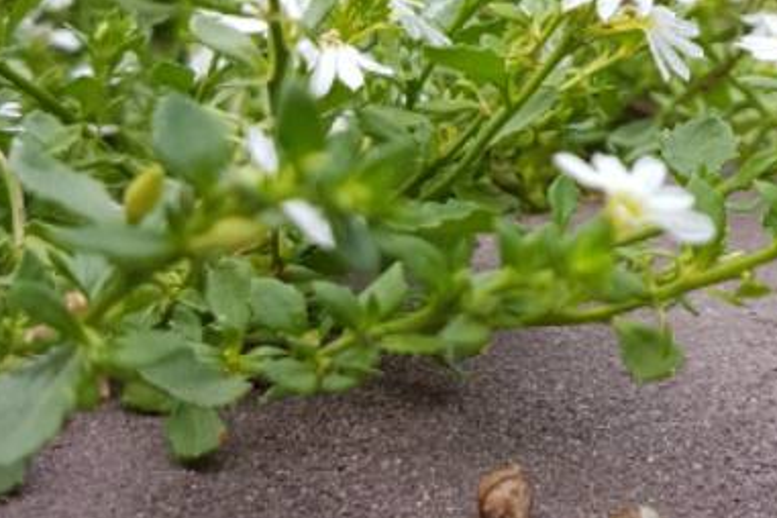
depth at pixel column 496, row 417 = 32 centimetres.
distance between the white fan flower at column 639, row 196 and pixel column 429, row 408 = 8 centimetres.
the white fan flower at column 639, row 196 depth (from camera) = 25 centimetres.
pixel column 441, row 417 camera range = 32 centimetres.
